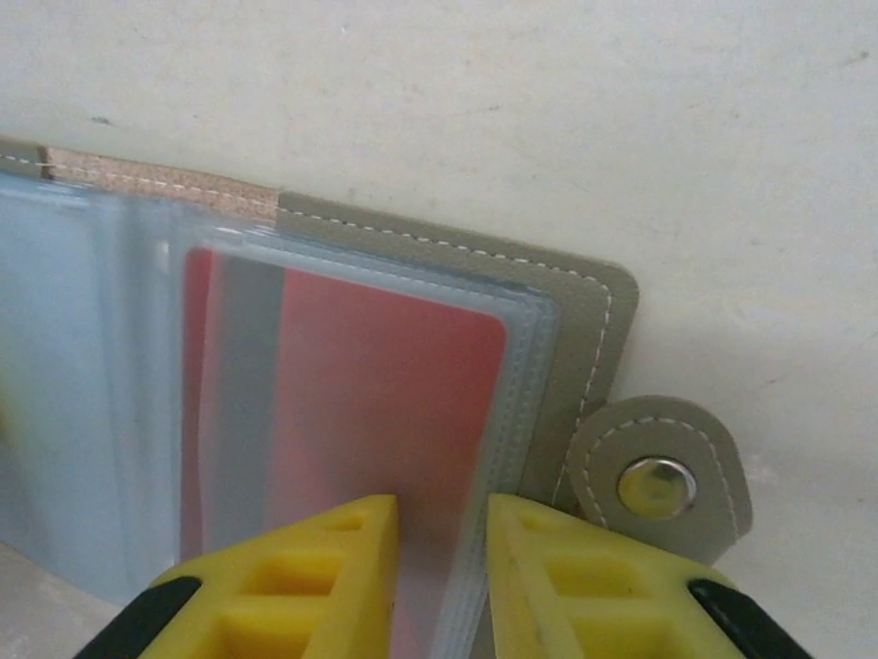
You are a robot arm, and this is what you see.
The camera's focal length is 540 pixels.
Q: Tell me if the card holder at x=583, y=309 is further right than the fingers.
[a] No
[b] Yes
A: [b] Yes
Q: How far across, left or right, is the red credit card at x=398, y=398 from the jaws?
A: 0.3 inches left.
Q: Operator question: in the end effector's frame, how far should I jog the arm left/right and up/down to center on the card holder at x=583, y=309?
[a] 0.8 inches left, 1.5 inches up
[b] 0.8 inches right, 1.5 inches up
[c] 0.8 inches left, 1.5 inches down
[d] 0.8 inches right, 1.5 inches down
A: [b] 0.8 inches right, 1.5 inches up
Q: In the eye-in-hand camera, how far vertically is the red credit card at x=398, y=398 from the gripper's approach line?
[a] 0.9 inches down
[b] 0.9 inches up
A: [b] 0.9 inches up
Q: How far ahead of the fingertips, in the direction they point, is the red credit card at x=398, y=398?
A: 0.2 inches.
